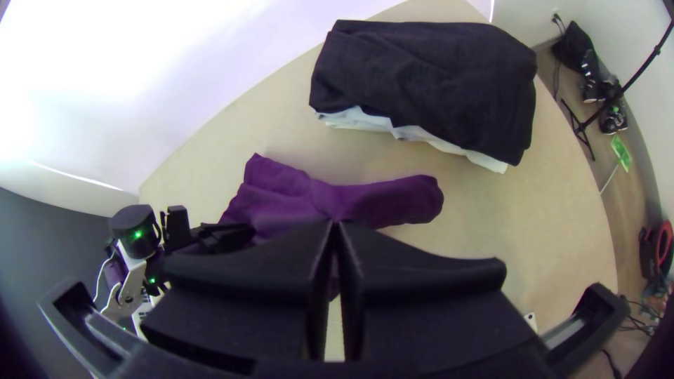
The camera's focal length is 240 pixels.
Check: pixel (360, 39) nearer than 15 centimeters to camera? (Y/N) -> N.
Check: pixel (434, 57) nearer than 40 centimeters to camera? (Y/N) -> Y.
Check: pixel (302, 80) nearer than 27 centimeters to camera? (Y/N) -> N.
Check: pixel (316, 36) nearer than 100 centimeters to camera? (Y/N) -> Y.
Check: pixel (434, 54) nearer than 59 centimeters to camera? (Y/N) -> Y.
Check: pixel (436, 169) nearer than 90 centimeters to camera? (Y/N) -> Y.
